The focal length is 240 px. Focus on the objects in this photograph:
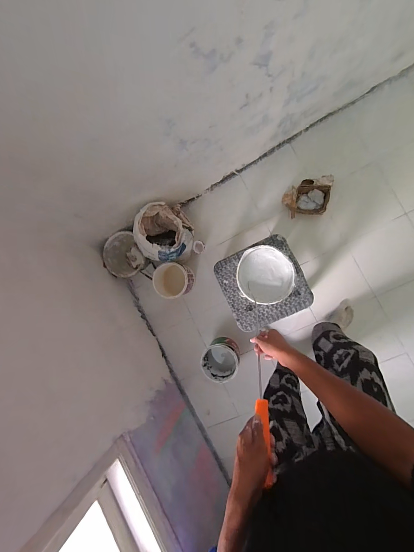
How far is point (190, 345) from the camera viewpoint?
140.5 cm

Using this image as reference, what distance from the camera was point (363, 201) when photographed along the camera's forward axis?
1.215 m

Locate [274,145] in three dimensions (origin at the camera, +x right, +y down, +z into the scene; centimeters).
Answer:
(35.5, -68.3, 128.3)

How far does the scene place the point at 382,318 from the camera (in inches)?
50.03

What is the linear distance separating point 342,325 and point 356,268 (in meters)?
0.303

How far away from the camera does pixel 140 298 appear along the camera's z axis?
4.804ft

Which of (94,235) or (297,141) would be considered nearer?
(94,235)

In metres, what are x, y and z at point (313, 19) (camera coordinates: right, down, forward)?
(0.301, -0.723, 0.690)

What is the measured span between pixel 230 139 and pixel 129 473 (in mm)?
1342

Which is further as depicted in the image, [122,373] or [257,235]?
[257,235]

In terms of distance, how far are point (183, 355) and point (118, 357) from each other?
0.439m

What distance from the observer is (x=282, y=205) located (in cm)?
132.8

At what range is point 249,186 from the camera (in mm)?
1353

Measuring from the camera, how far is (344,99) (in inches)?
46.51

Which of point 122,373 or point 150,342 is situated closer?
point 122,373

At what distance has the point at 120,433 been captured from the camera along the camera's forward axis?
0.895 metres

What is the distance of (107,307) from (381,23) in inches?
62.18

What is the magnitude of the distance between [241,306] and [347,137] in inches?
40.37

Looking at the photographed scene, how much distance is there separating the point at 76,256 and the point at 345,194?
4.347ft

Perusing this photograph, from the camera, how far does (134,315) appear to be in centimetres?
137.5

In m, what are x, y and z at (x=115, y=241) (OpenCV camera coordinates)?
(-0.513, -0.192, 1.366)
